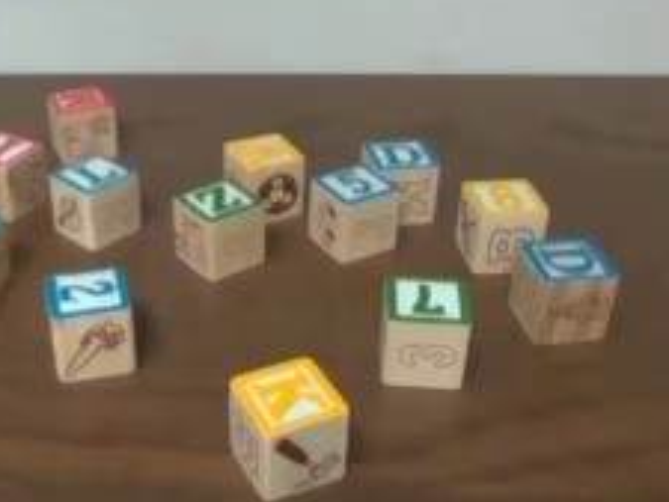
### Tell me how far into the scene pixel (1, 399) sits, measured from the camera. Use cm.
~35 cm

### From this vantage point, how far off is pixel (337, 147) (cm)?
~53 cm

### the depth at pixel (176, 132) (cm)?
~54 cm

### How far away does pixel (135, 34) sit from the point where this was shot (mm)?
~595 mm

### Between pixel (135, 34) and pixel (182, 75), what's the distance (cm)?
~4 cm

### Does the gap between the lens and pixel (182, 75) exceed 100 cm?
no

